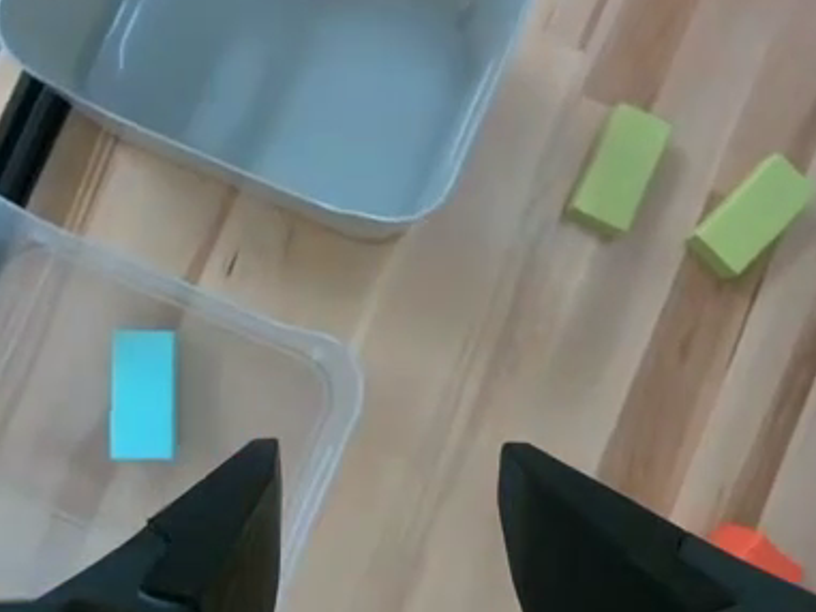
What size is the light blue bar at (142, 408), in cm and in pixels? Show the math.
True size ≈ 5.9 cm
Edge pixels: (142, 330), (142, 459)
Apparent size = 459 - 330 = 129 px
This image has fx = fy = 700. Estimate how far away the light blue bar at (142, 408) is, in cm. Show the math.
Distance = focal length · true size / apparent size = 700 · 5.9 / 129 = 32.0 cm
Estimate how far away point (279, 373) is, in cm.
34.2
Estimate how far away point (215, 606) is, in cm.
6.8
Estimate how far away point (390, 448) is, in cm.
34.2
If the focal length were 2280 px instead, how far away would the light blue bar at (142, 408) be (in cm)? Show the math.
Distance = focal length · true size / apparent size = 2280 · 5.9 / 129 = 104.3 cm
